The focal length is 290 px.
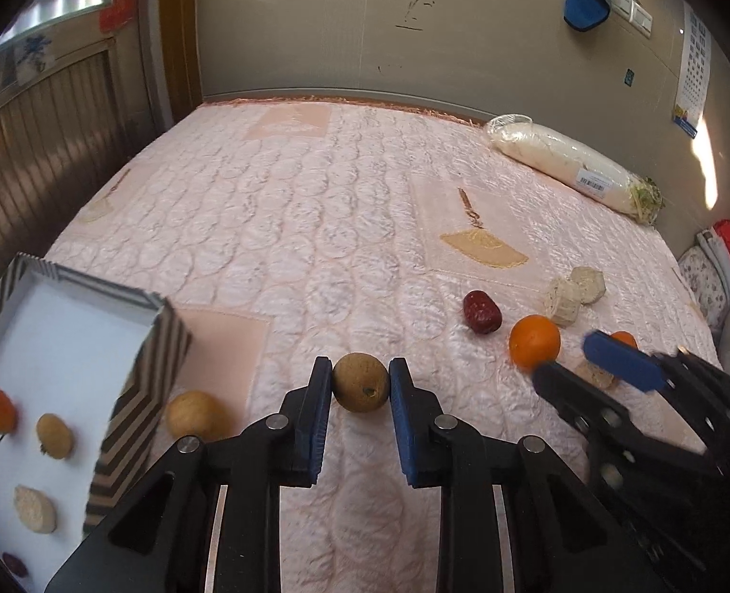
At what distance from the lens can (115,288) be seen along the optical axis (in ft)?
0.382

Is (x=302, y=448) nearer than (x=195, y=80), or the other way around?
(x=302, y=448)

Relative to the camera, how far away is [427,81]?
19.25 inches

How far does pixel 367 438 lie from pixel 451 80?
657 millimetres

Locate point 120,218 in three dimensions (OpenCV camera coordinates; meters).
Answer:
(-0.230, -0.074, 0.199)

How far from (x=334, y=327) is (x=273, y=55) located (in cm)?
62.8

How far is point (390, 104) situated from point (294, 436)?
0.516 m

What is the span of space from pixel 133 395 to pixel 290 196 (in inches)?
7.36

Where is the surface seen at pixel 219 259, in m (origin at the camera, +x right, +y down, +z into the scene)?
(-0.096, -0.025, 0.178)

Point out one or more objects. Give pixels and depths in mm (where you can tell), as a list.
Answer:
- striped box (138, 367): 93 mm
- tan fruit (54, 436)
- dark date (14, 563)
- pale chunk (34, 510)
- round brown fruit (361, 382): 109 mm

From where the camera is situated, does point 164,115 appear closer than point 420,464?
No

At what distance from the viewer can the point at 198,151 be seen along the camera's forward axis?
0.916ft

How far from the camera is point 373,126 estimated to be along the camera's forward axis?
1.122ft

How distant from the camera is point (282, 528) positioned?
0.092 metres

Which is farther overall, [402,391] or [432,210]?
[432,210]

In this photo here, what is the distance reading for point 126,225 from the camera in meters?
0.193

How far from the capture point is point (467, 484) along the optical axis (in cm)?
5.5

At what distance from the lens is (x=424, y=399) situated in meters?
0.092
